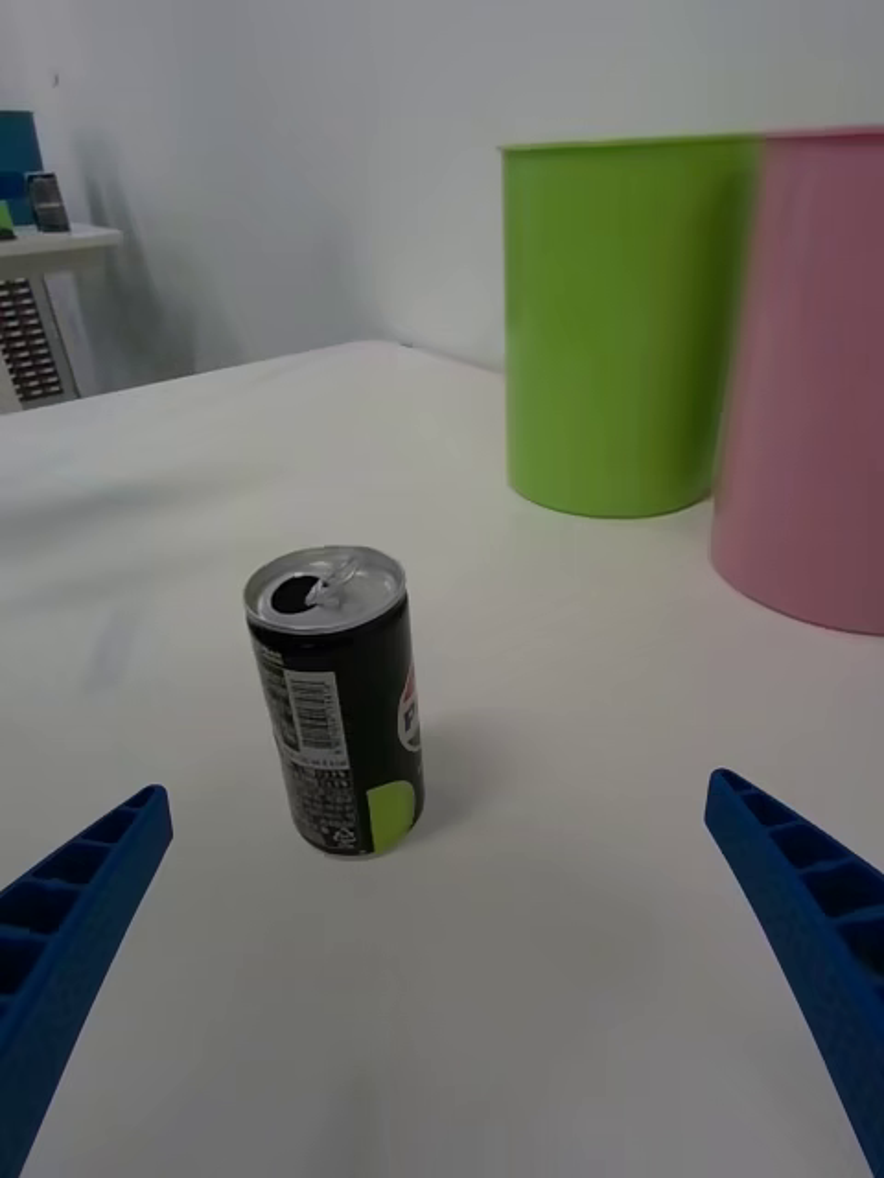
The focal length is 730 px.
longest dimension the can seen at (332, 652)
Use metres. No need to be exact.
0.11 m
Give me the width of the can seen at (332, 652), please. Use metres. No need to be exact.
0.05 m
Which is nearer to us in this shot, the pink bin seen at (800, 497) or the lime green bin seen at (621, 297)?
The pink bin
